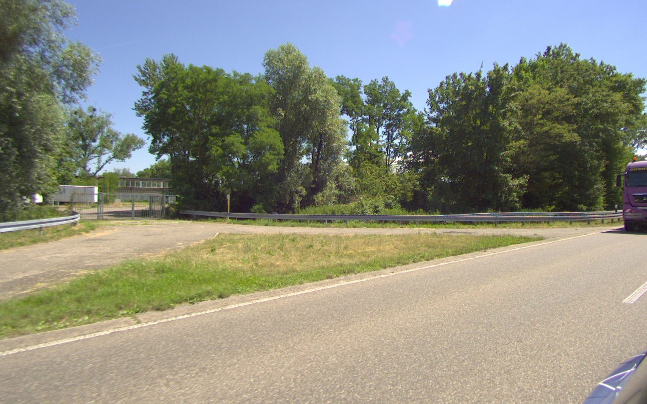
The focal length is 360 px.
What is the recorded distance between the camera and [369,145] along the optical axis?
6000cm

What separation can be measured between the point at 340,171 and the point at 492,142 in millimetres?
19294

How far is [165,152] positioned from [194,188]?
20.8 m

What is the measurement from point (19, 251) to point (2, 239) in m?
3.38

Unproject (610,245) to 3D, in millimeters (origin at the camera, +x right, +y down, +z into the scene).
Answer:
(9513, 1404, 12118)

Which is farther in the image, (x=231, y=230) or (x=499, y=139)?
(x=499, y=139)

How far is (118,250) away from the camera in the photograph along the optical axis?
1121 centimetres

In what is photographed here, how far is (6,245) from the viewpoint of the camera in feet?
38.0

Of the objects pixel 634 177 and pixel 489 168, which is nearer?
pixel 634 177

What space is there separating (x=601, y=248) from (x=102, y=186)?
87.8m

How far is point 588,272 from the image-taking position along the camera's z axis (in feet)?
25.1

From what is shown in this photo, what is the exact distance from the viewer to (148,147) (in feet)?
155

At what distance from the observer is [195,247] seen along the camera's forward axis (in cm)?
1064

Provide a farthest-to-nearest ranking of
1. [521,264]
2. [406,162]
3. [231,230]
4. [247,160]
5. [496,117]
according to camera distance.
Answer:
[406,162] → [247,160] → [496,117] → [231,230] → [521,264]

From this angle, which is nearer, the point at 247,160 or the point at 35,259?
the point at 35,259

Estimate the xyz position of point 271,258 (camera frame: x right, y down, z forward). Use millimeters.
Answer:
(-1220, 1276, 8420)

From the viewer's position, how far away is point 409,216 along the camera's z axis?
2199cm

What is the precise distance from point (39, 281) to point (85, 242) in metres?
6.90

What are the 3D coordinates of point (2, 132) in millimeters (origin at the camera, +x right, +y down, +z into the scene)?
(-15173, -3160, 16946)

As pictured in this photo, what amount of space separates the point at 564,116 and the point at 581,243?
73.2ft

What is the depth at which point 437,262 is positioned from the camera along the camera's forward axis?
8.90 metres

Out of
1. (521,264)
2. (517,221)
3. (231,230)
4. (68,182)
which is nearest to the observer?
(521,264)

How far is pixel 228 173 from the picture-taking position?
32419 mm
